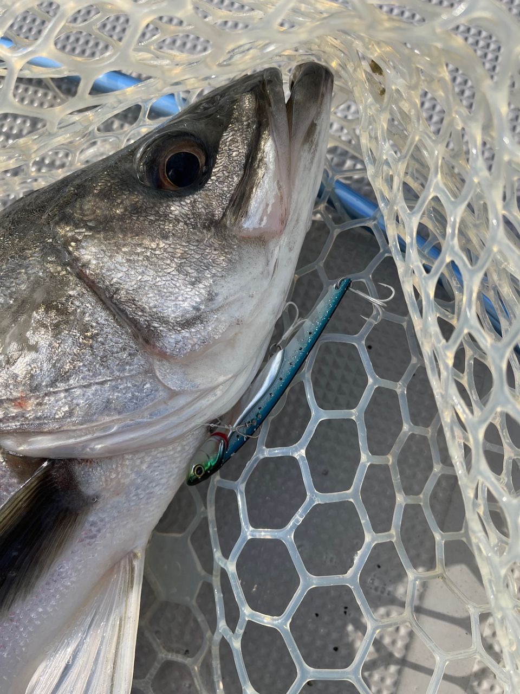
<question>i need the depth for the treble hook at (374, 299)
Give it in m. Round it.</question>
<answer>The treble hook at (374, 299) sits about 0.40 meters away.</answer>
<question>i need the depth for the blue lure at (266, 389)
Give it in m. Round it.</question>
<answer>The blue lure at (266, 389) sits about 0.39 meters away.</answer>
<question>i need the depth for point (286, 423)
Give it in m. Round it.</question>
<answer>Point (286, 423) sits about 0.42 meters away.</answer>
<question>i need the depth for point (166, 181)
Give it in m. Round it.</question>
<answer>Point (166, 181) sits about 0.34 meters away.</answer>
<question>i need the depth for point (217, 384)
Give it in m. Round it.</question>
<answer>Point (217, 384) sits about 0.34 meters away.</answer>
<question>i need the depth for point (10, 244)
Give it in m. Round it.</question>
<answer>Point (10, 244) sits about 0.35 meters away.</answer>
